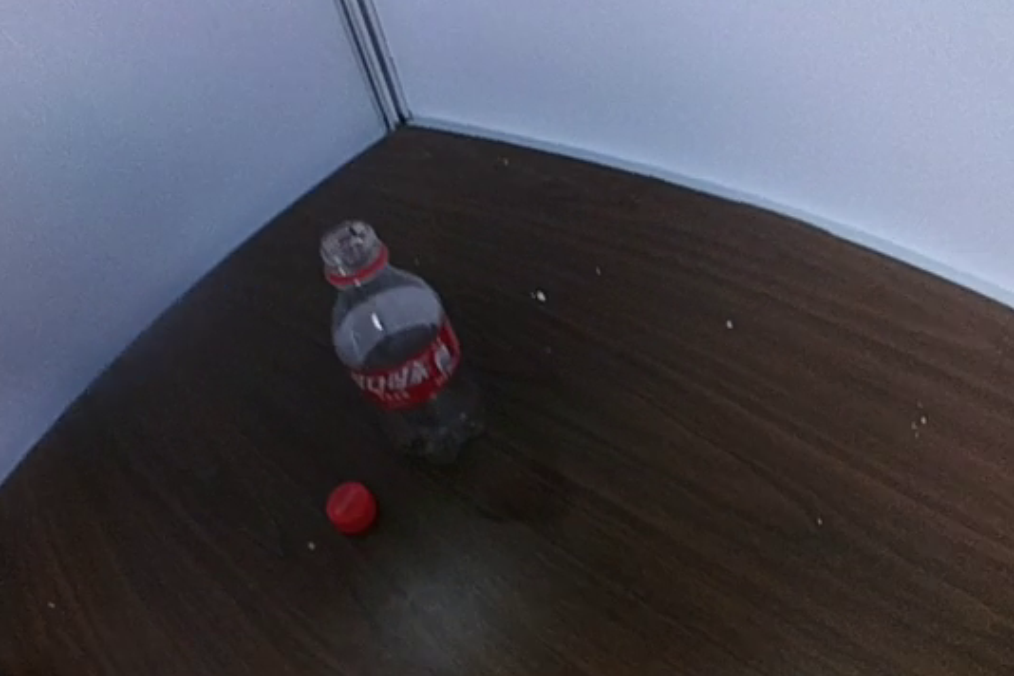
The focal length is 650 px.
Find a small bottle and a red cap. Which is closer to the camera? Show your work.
Small bottle: pixel (392, 331), depth ≈ 30.5 cm
Red cap: pixel (350, 507), depth ≈ 36.7 cm
Comparison: 30.5 < 36.7
Closer to the camera: small bottle
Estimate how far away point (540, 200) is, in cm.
54.6
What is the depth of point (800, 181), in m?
0.477
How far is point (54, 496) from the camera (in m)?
0.440
